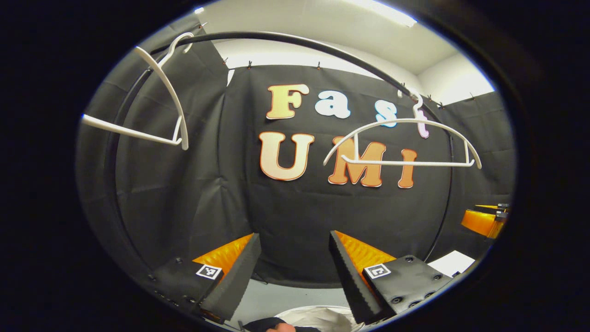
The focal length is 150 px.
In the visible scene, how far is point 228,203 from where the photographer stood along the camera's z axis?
899mm

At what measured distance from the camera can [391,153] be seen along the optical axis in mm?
844

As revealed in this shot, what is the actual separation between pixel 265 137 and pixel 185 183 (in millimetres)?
588

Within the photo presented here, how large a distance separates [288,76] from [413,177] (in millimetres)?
1207

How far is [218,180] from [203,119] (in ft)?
1.451

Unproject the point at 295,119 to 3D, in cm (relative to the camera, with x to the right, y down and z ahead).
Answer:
(0.7, -36.3, 92.5)

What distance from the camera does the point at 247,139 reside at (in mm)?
954

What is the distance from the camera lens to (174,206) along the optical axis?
20.56 inches

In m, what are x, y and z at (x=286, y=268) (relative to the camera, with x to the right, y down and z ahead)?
(-0.060, 0.880, 0.888)

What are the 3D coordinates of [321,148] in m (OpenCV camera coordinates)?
(0.167, -0.139, 0.913)

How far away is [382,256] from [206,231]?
938 mm

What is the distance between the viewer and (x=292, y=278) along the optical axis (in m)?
0.884

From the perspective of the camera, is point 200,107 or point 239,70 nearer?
point 200,107

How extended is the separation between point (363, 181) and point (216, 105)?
1.129 metres

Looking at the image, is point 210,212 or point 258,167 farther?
point 258,167

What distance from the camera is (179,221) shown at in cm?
53.2

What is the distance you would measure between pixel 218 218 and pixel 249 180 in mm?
364

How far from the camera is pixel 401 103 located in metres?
0.847

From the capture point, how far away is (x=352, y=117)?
0.917m

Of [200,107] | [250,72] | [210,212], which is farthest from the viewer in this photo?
[250,72]

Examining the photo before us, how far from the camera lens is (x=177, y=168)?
551mm

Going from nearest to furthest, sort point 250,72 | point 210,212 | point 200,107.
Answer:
point 200,107 < point 210,212 < point 250,72

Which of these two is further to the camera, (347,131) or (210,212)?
(347,131)
